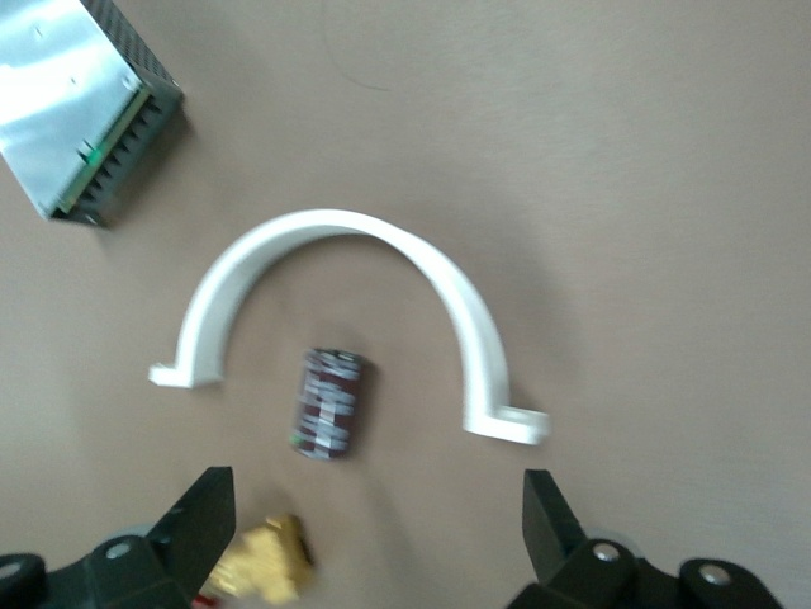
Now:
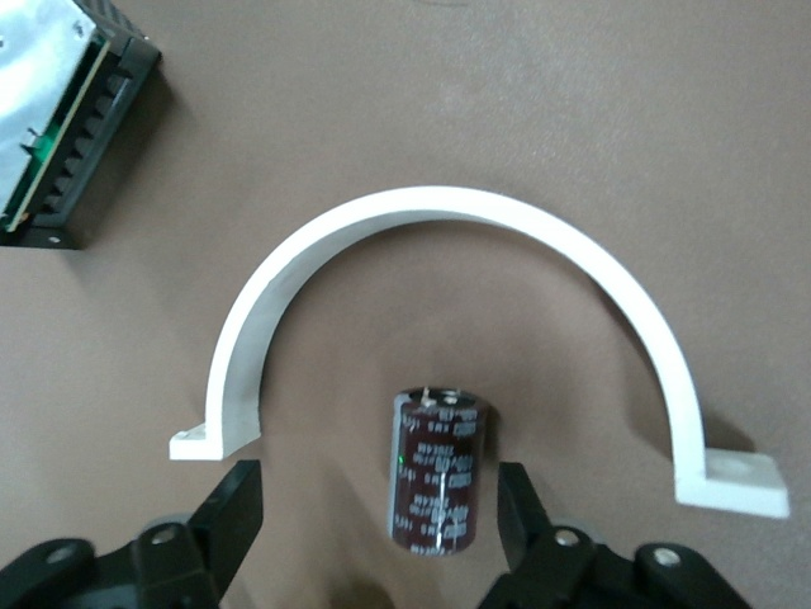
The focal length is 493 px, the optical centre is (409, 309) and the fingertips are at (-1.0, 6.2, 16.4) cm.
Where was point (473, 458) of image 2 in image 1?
[356, 397]
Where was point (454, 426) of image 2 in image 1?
[342, 373]
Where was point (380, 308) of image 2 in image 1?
[312, 291]
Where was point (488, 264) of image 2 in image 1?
[385, 267]
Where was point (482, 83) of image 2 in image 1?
[392, 143]
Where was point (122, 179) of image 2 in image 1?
[145, 181]
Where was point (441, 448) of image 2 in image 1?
[331, 385]
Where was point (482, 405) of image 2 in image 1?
[366, 363]
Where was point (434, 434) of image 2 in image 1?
[328, 376]
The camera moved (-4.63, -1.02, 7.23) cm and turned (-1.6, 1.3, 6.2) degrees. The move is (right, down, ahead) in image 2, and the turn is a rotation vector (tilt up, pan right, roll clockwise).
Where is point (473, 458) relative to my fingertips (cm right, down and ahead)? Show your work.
Match in image 1: (356, 397)
Lens distortion: small
Corrected for the turn = (356, 397) rotated by (1.6, -1.3, -6.2) degrees = (354, 389)
Parallax in x = 354 − 473 = -119 px
Pixels from centre = 354 − 409 = -55 px
Depth = (focal length × move right − pixels from centre × move ahead) ÷ parallax = (493 × (-4.63) − (-55) × 7.23) ÷ (-119) = (-2282.59 − (-397.65)) ÷ (-119) = -1884.94 ÷ (-119) = 15.8 cm
Right of the camera = (x − centre x) × depth ÷ focal length = (473 − 409) × 15.8 ÷ 493 = 2.1 cm
Down from the camera = (y − centre y) × depth ÷ focal length = (458 − 309) × 15.8 ÷ 493 = 4.8 cm
From the fingertips = (right, down, depth) − fingertips = (2.1, 4.8, 15.8) − (-1.0, 6.2, 16.4) = (3.1, -1.4, -0.6) cm
Between the fingers? maybe
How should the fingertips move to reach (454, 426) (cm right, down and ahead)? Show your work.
Match in image 1: (342, 373)
Lens distortion: small
Corrected for the turn = (342, 373) rotated by (1.6, -1.3, -6.2) degrees = (337, 367)
Parallax in x = 337 − 454 = -117 px
Pixels from centre = 337 − 409 = -72 px
Depth = (focal length × move right − pixels from centre × move ahead) ÷ parallax = (493 × (-4.63) − (-72) × 7.23) ÷ (-117) = (-2282.59 − (-520.56)) ÷ (-117) = -1762.03 ÷ (-117) = 15.1 cm
Right of the camera = (x − centre x) × depth ÷ focal length = (454 − 409) × 15.1 ÷ 493 = 1.4 cm
Down from the camera = (y − centre y) × depth ÷ focal length = (426 − 309) × 15.1 ÷ 493 = 3.6 cm
From the fingertips = (right, down, depth) − fingertips = (1.4, 3.6, 15.1) − (-1.0, 6.2, 16.4) = (2.4, -2.6, -1.3) cm
Between the fingers? no
